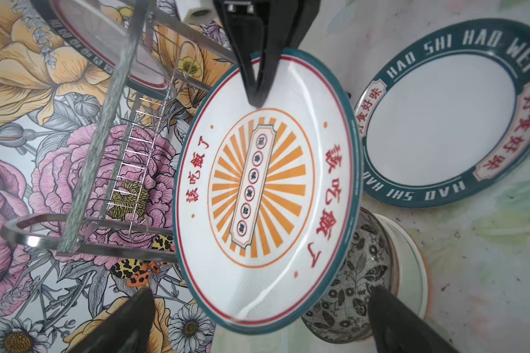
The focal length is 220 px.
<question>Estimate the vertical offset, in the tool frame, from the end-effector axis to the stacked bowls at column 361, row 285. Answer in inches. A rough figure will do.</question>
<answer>down: 4 inches</answer>
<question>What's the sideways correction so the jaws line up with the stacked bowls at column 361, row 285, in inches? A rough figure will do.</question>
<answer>right: 4 inches</answer>
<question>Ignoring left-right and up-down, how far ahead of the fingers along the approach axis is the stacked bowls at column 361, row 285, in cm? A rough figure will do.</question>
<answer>10 centimetres</answer>
